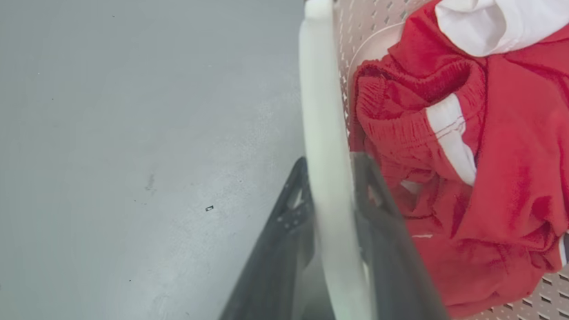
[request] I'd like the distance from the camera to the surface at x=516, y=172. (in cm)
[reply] Approx. 17.5 centimeters
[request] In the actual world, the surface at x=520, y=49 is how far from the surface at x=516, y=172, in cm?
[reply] Approx. 8.3 centimeters
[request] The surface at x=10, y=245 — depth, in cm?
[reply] Approx. 49.8 centimeters
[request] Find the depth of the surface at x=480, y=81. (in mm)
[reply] Approx. 180 millimeters
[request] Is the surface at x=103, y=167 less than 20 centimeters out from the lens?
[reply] Nope
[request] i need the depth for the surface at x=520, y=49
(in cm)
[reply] Approx. 19.1 centimeters
